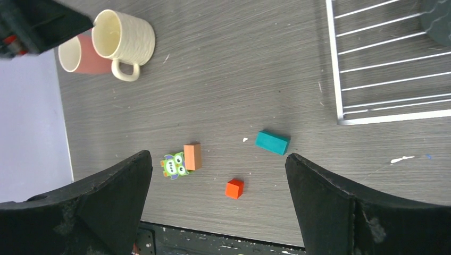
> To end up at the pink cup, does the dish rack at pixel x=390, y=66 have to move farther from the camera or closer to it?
farther
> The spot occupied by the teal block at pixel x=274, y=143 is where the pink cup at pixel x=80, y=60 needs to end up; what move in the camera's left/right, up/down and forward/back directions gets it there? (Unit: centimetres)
37.3 cm to the right; 16.2 cm down; 9.3 cm back
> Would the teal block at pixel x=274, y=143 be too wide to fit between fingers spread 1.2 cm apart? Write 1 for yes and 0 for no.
1
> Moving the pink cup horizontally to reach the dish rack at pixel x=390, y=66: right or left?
right
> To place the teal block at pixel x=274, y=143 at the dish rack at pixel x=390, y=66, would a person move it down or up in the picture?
up
